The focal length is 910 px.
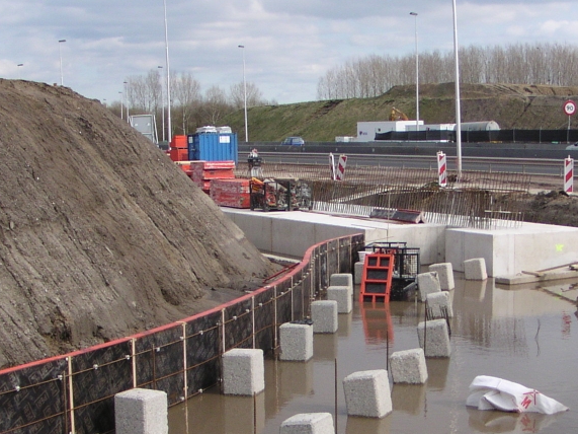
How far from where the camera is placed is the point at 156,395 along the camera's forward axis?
12368 mm

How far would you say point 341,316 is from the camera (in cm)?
2110

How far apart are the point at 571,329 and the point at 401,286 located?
17.2 feet

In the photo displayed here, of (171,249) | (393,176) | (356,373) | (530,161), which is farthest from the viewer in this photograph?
(530,161)

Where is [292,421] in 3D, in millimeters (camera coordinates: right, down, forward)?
(37, 2580, 11416)

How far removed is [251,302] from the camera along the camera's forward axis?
16168 millimetres

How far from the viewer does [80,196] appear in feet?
59.8

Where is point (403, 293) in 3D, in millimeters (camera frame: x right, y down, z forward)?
(2944, 1965, 23300)

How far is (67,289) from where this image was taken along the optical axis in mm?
15799

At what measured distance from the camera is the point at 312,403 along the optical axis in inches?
565

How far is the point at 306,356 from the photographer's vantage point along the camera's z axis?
16.7 metres

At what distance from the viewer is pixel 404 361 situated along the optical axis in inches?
579

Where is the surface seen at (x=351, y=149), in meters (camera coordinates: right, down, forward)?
(4.55, -4.85, 66.30)

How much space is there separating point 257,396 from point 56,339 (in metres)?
3.44

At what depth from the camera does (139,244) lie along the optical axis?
61.7ft

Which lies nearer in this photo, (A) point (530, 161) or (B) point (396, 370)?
(B) point (396, 370)

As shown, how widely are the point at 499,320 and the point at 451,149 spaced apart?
37955 mm

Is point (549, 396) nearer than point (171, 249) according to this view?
Yes

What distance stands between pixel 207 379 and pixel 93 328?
2322 millimetres

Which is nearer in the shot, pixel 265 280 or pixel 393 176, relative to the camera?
pixel 265 280

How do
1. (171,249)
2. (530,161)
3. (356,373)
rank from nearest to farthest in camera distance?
(356,373), (171,249), (530,161)

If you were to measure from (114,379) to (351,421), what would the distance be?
3.42 meters

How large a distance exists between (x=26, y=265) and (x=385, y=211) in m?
17.1
